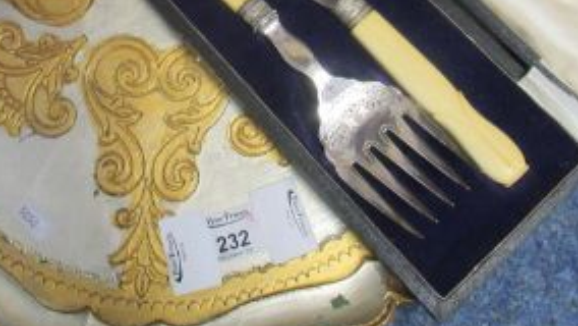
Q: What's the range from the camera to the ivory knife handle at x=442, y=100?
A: 31.5 inches
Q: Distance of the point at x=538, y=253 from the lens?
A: 36.9 inches
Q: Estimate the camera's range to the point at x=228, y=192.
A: 33.4 inches
